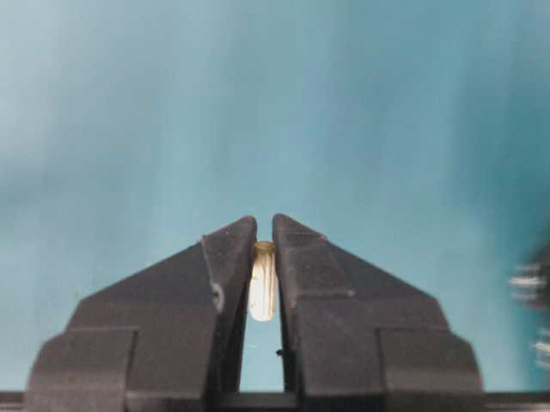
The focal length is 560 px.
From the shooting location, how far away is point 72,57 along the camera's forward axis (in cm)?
22.6

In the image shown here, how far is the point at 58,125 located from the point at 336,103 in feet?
0.378

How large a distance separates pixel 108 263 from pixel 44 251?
1.09 inches

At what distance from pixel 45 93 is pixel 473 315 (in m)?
0.207

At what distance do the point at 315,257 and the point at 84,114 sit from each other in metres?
0.153

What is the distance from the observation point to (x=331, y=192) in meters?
0.239

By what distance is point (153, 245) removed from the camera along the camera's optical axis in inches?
9.47

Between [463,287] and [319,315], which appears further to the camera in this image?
[463,287]

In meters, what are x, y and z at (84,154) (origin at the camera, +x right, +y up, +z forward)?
(-0.078, 0.025, 0.233)

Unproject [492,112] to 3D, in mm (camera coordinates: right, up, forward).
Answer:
(93, 42, 233)

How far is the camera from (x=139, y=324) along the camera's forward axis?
0.082 meters

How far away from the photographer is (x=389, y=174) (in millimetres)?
237

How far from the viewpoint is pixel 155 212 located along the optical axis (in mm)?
238

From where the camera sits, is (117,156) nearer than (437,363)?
No

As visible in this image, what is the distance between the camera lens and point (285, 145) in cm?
23.4

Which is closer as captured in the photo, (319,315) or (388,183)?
(319,315)

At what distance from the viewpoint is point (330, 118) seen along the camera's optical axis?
232 mm

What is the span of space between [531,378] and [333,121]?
0.151m

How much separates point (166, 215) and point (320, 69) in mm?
89

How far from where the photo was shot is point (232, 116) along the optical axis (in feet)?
0.760

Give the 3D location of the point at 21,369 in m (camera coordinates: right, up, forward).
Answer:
(-0.111, -0.069, 0.247)
